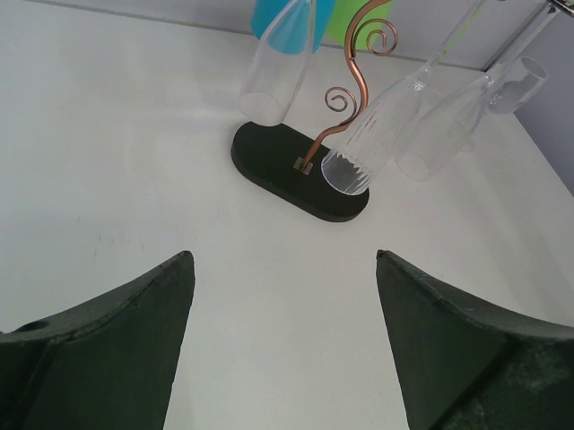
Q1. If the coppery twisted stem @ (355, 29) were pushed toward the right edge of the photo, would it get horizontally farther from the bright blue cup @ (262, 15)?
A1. yes

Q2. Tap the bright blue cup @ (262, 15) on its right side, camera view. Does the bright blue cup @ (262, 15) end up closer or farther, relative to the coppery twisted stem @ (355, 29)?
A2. farther

